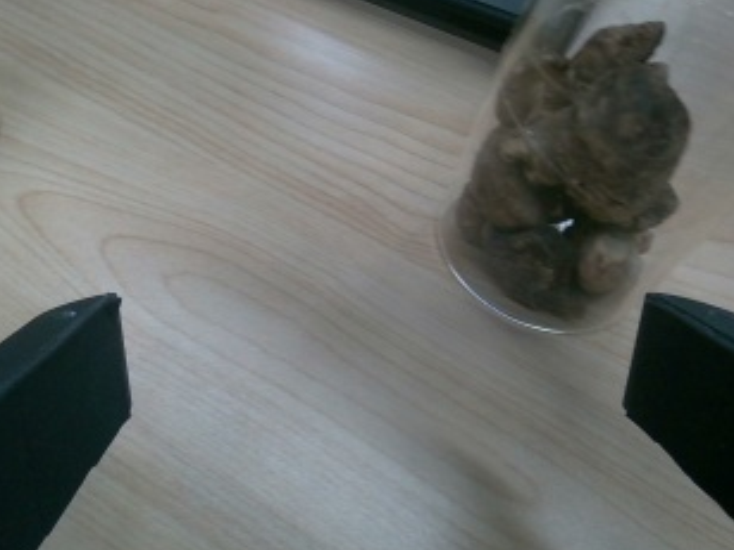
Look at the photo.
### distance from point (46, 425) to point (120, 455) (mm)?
Roughly 47 millimetres.

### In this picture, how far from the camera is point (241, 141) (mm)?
Roughly 174 millimetres.

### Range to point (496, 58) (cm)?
Roughly 24.7 centimetres.

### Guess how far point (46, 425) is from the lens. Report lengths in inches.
Roughly 2.4 inches.

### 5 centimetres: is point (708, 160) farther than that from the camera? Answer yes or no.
Yes.

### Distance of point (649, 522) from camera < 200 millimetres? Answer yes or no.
Yes.

